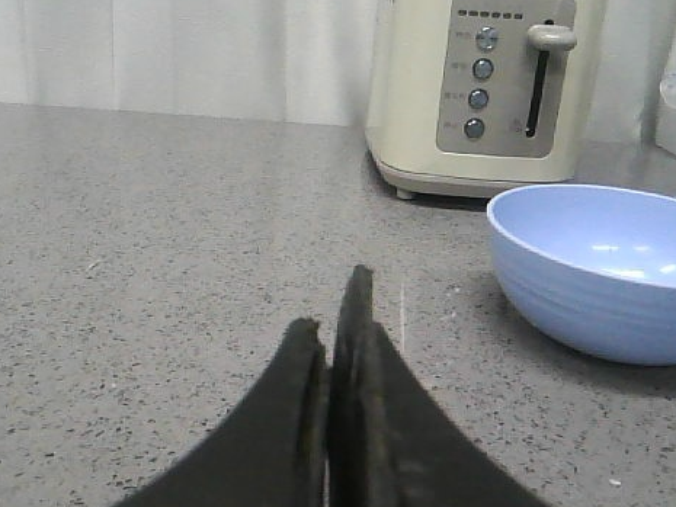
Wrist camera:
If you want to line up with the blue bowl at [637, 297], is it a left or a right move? right
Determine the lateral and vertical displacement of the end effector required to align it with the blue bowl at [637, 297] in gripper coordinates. right by 11.9 cm, down by 5.9 cm
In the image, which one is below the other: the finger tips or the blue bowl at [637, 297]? the finger tips
